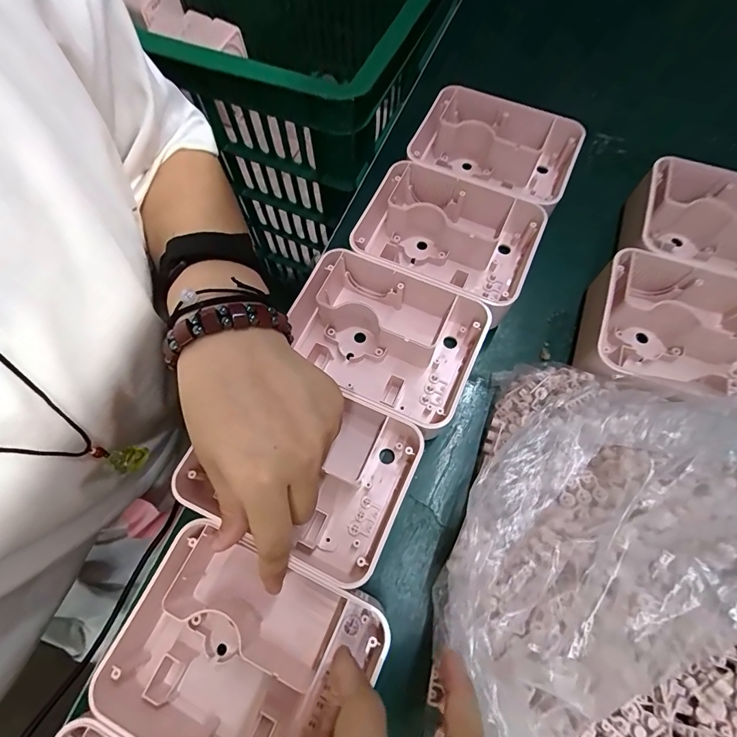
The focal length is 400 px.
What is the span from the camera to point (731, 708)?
200 millimetres

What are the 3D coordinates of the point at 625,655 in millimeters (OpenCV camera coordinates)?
(128, 142, 197)

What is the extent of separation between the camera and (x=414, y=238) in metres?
0.328

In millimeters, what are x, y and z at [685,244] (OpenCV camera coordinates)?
(255, -100, 319)

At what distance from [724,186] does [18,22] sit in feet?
1.448

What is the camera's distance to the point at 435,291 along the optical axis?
0.281 meters

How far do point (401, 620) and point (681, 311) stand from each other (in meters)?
0.265

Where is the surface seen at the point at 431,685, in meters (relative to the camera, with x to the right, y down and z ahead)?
(0.035, 0.176, 0.221)

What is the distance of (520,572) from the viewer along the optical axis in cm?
21.8

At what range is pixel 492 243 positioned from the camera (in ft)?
0.954

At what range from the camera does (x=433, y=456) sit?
27.4 centimetres

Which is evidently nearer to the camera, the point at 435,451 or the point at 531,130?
the point at 435,451

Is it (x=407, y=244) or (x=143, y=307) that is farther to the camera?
(x=407, y=244)

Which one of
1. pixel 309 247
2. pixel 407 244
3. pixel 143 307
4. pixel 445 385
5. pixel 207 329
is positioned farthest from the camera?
pixel 309 247

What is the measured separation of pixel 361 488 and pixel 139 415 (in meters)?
0.146

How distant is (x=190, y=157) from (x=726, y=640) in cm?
43.5

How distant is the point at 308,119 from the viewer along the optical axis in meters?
0.332

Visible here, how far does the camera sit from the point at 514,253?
323 millimetres

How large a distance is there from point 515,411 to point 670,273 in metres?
0.149

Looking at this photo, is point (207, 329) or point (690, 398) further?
point (690, 398)

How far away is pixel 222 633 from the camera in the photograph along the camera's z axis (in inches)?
9.22

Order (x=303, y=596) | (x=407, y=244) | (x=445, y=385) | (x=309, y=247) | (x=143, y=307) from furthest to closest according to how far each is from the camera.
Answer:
(x=309, y=247) > (x=407, y=244) > (x=445, y=385) > (x=303, y=596) > (x=143, y=307)

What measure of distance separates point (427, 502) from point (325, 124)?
0.308 m
